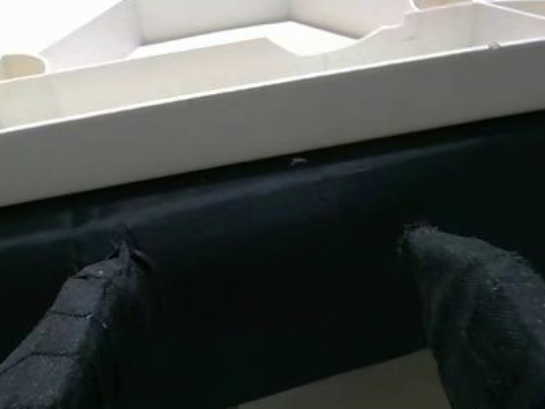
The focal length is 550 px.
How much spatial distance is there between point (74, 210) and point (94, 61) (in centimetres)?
12.8

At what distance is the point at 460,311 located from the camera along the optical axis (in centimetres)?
8.5

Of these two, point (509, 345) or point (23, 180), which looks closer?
point (509, 345)

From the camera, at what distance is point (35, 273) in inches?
8.17

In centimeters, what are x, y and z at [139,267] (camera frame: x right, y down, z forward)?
(-2.4, 1.1, 9.8)

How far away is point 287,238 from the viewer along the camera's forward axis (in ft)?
0.73

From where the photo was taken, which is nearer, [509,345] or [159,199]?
[509,345]

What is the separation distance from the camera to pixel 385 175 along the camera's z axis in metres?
0.23

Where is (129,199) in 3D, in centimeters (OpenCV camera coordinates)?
(-5.8, -0.2, 22.1)

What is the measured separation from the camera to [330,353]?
0.24 m

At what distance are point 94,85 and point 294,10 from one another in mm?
166

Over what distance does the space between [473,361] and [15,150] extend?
0.18m

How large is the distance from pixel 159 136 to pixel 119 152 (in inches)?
0.68

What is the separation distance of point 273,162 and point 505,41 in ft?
0.41

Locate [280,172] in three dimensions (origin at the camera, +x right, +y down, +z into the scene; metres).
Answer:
(0.004, -0.013, 0.228)

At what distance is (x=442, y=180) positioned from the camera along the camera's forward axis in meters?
0.23

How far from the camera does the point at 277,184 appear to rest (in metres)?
0.22

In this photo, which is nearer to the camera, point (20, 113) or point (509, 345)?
point (509, 345)

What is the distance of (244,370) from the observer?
240mm

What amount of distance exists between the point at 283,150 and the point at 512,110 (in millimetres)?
97

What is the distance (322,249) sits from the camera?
0.23 m
